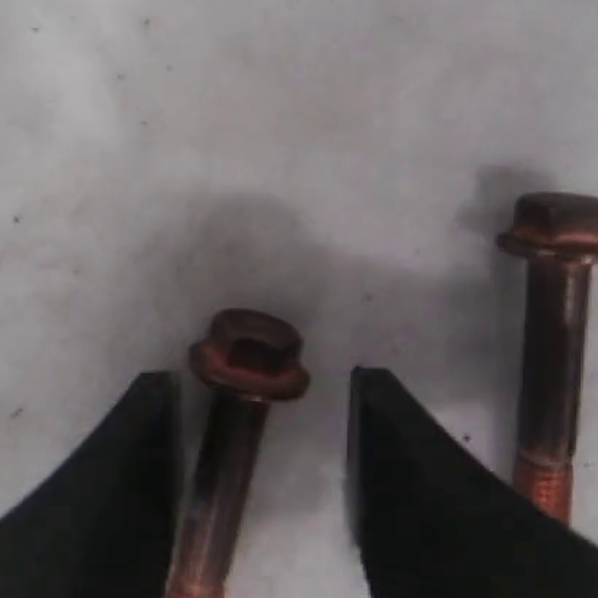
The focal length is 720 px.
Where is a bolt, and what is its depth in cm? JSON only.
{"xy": [563, 231], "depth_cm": 11.7}
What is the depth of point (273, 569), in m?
0.134
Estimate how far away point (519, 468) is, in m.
0.128
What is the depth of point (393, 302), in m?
0.131
